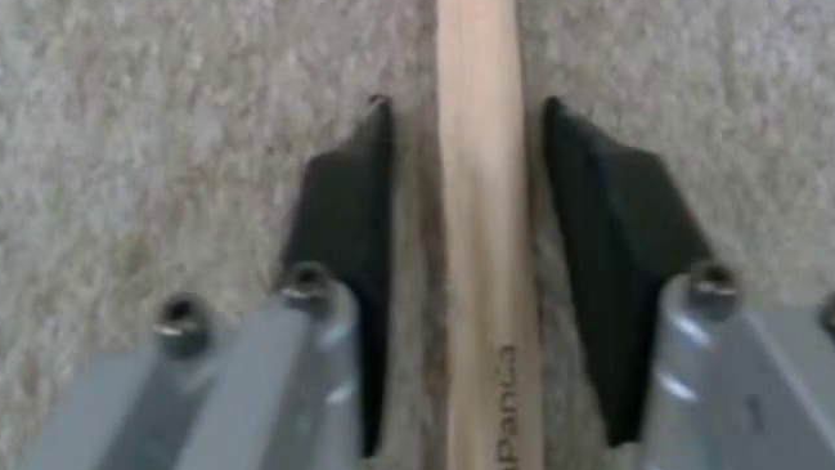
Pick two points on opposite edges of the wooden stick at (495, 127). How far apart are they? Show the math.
Actual size: about 1.6 cm
Endpoints: (438, 130), (526, 126)
Size in pixels = sqrt((526 - 438)^2 + (130 - 126)^2) = 88 px
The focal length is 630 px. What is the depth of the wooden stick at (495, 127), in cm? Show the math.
Depth = focal length * actual size / size in pixels = 630 * 1.6 / 88 = 11.5 cm
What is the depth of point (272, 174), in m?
0.130
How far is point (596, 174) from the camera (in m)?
0.097
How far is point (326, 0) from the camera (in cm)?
13.9
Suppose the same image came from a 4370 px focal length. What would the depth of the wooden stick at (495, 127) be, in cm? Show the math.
Depth = focal length * actual size / size in pixels = 4370 * 1.6 / 88 = 79.5 cm
